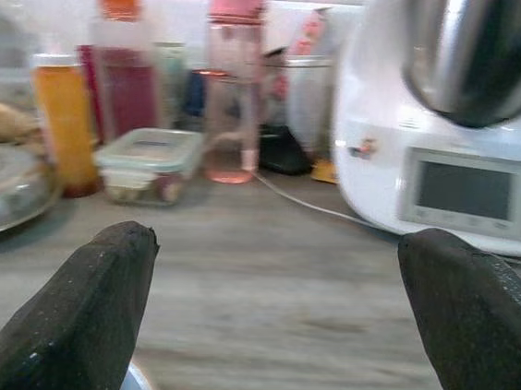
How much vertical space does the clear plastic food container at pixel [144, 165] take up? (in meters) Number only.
0.060

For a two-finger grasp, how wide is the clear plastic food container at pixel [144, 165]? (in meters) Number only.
0.113

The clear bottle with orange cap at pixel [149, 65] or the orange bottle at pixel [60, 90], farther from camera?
clear bottle with orange cap

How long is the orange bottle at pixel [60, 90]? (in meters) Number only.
0.161

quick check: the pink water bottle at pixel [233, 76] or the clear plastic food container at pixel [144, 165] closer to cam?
clear plastic food container

